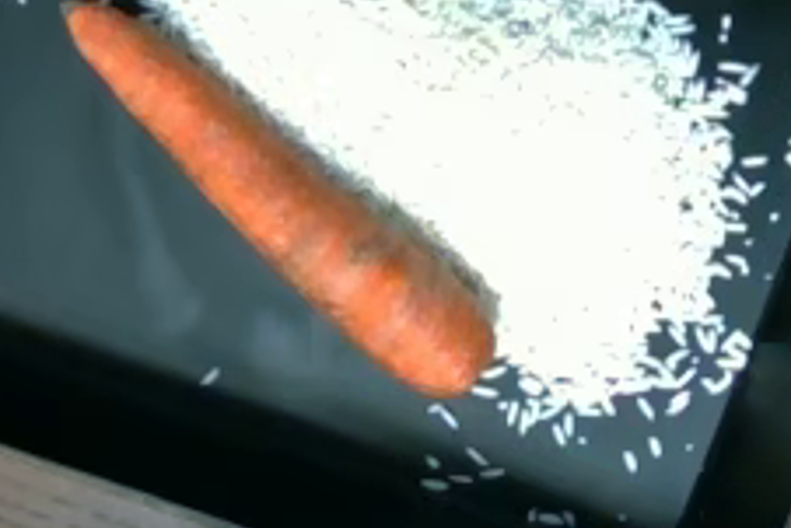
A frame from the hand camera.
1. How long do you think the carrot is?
My estimate is 13.3 centimetres.
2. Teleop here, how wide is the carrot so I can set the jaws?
Just about 2.4 centimetres.
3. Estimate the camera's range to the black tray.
Around 30.4 centimetres.
